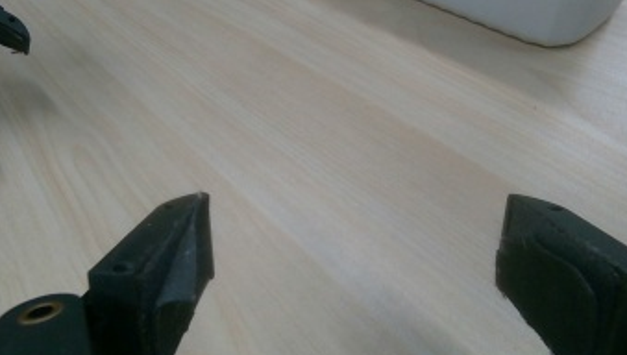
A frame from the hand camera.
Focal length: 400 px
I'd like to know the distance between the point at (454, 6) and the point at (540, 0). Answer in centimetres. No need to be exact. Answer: 5 centimetres
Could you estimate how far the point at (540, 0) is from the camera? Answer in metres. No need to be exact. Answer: 0.20 metres
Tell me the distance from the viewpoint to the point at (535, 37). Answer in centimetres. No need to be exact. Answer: 21 centimetres
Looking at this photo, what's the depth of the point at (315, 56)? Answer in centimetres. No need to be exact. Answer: 24 centimetres
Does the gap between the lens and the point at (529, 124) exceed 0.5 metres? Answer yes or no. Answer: no
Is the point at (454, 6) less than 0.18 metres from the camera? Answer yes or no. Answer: no
